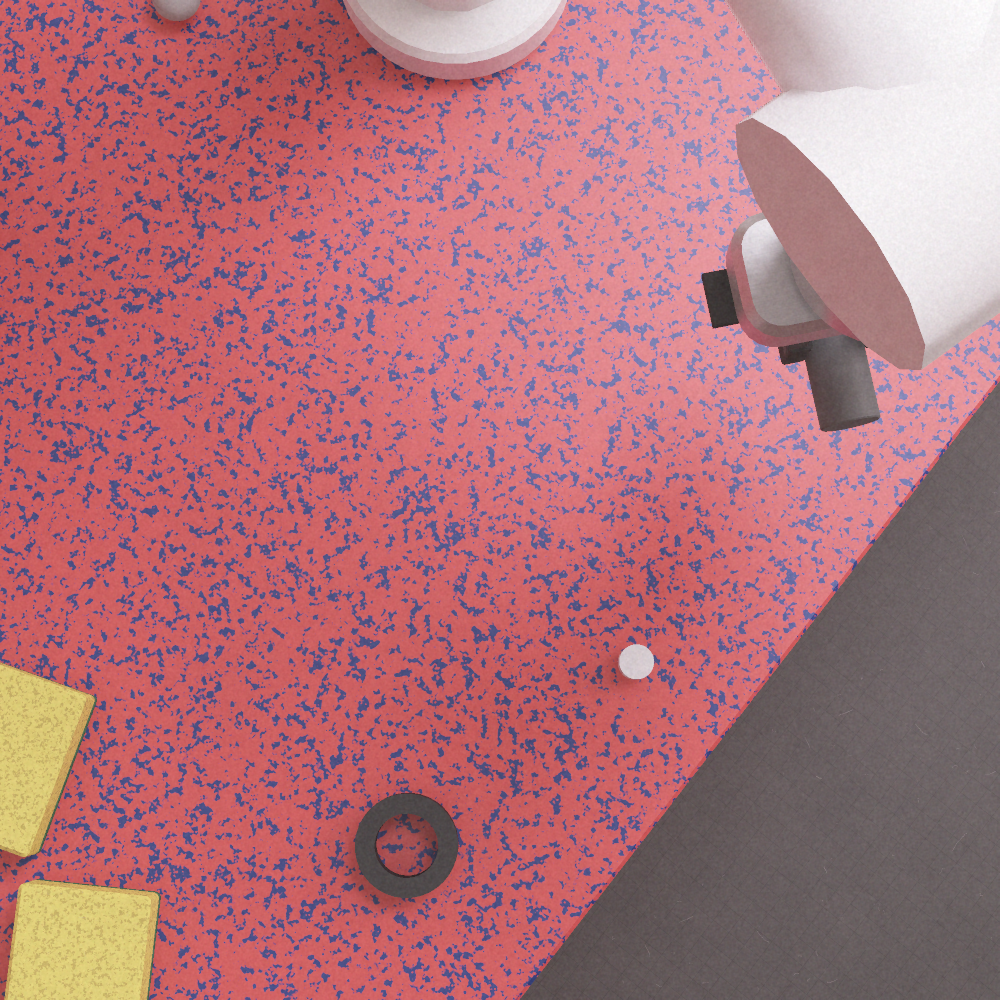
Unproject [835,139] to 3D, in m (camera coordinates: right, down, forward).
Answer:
(0.098, -0.106, 0.629)

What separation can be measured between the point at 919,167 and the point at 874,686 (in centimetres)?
121.9

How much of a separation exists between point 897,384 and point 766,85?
0.572ft

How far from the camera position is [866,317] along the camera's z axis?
0.681m

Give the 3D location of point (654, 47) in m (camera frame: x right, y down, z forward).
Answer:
(0.082, -0.241, 1.144)

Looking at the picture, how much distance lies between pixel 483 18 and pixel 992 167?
530 mm

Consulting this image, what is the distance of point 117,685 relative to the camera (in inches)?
43.55

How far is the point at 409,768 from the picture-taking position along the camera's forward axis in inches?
43.40

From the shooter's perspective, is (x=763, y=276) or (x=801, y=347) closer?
(x=763, y=276)

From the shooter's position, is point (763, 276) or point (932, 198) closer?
point (932, 198)

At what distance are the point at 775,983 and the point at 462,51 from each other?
950mm

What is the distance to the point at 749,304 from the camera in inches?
31.47

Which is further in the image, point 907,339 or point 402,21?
point 402,21

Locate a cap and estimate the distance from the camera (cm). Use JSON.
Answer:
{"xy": [635, 662], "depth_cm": 109.5}

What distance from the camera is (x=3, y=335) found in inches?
44.32

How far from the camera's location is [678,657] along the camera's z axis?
1.109 m

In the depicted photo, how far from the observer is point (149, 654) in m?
1.108

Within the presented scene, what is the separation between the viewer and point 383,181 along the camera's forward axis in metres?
1.136
